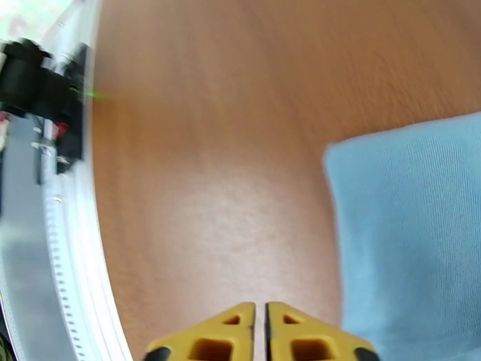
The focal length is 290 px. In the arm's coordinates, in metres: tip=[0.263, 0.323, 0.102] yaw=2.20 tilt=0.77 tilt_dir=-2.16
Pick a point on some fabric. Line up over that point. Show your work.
Fabric: at (443, 202)
Where the gripper would land: (320, 277)
Offset right in the image: about 0.082 m
Offset up in the image: about 0.042 m
Image right, in the arm's axes = (cos(yaw), sin(yaw)) = (cos(2.20), sin(2.20)) = (-0.589, 0.808)
Image up, in the arm's axes = (-sin(yaw), cos(yaw)) = (-0.808, -0.589)
Move = offset right * image right + offset up * image up = 0.082 * (-0.589, 0.808) + 0.042 * (-0.808, -0.589) = (-0.082, 0.042) m
Goal = tip + move = (0.263, 0.323) + (-0.082, 0.042) = (0.181, 0.365) m
Length of the move = sqrt((-0.082)^2 + 0.042^2) = 0.092 m
Lined up before the move (within 0.02 m)? 0.092 >= 0.02, so no
